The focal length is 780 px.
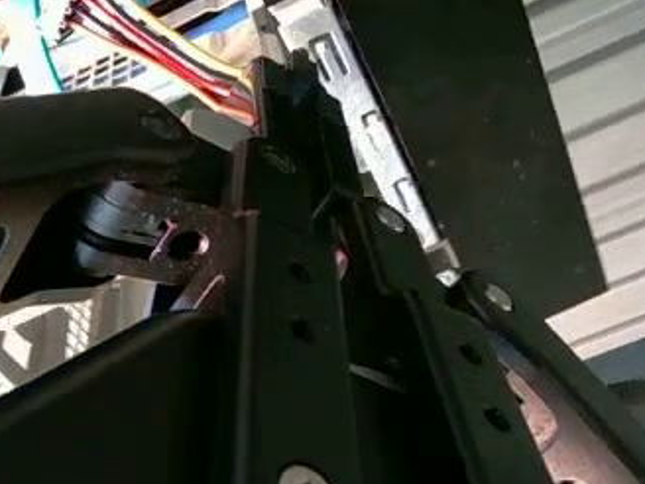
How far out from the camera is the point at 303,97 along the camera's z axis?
0.487 feet

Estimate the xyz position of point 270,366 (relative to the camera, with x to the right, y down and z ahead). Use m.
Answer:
(-0.005, 0.012, 0.078)

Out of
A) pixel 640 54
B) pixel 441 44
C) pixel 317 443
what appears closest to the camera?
pixel 317 443

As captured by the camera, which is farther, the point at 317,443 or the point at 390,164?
the point at 390,164

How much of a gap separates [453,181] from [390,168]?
0.050ft

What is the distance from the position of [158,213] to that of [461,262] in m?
0.115

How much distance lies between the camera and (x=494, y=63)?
0.174 metres

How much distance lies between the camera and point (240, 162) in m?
0.113

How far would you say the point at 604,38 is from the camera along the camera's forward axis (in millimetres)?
383

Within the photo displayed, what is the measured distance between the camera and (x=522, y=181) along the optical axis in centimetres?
19.7

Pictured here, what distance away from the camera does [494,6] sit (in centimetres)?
16.5

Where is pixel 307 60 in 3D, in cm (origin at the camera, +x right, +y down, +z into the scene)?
(-0.3, -4.0, 16.7)

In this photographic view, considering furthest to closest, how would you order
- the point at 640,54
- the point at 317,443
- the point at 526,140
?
the point at 640,54 > the point at 526,140 > the point at 317,443

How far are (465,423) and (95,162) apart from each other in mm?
56

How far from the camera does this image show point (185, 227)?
11.5 cm

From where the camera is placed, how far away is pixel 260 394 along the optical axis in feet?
0.243

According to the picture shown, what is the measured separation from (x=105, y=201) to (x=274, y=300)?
35 millimetres

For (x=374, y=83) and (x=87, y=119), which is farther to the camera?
(x=374, y=83)

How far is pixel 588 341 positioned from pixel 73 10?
0.439 metres

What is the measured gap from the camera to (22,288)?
4.20 inches

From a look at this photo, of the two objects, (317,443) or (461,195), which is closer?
(317,443)

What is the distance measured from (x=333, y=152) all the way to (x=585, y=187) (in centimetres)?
33.8

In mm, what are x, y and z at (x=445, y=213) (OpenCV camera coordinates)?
(30, -7, 199)
